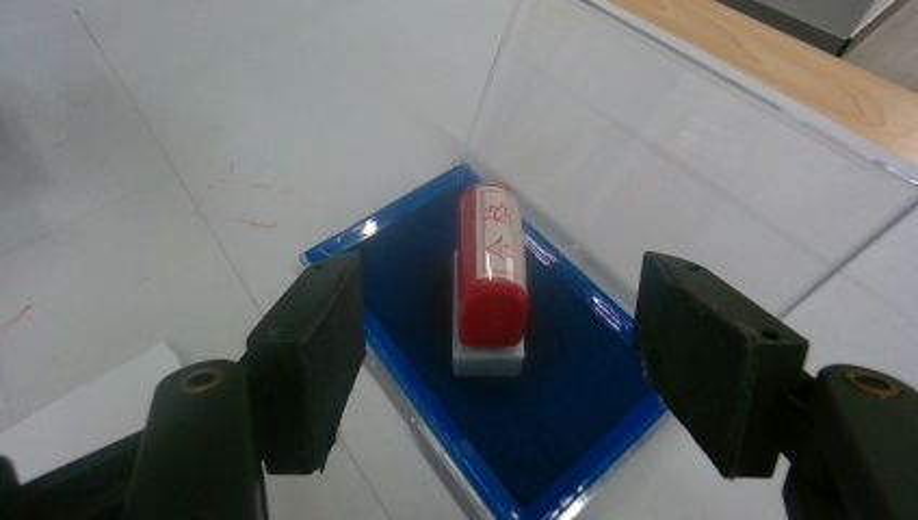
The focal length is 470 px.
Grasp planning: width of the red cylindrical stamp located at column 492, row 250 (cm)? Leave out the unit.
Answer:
1.8
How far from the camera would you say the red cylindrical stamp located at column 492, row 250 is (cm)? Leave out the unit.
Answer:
13.1
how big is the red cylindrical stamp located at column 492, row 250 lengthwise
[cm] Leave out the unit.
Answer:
5.0
